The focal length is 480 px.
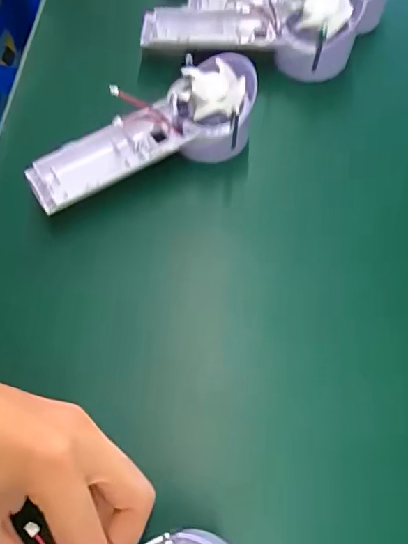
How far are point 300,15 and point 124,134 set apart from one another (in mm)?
178

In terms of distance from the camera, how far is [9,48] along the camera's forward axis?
4.296 feet

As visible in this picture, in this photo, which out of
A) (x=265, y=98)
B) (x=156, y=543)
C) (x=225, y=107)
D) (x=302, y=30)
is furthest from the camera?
(x=265, y=98)

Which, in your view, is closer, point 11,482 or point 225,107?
point 11,482

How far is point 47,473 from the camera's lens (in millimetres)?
200

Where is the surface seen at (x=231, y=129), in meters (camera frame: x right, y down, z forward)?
(0.019, -0.101, 0.339)

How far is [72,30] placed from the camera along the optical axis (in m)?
1.402

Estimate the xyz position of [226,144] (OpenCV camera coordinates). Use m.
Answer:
(0.015, -0.093, 0.349)

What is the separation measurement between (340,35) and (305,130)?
85 millimetres

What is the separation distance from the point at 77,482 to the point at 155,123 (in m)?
0.246

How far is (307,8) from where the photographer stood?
1.286 ft

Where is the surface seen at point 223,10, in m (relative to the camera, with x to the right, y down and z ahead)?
(0.016, -0.224, 0.407)

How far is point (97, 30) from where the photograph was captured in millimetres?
1404

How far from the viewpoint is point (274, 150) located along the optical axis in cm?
46.2

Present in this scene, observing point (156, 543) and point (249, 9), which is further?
point (249, 9)

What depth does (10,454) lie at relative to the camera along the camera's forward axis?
20.0 cm

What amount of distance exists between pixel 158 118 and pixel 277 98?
0.129 metres

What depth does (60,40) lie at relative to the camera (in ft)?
4.634

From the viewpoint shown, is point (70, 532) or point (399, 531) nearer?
point (70, 532)

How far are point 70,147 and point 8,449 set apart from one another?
210 millimetres

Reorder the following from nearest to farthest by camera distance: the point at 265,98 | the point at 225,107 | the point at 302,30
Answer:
the point at 225,107 < the point at 302,30 < the point at 265,98

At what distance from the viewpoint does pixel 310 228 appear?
1.705 ft

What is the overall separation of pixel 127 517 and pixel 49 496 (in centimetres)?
4.5
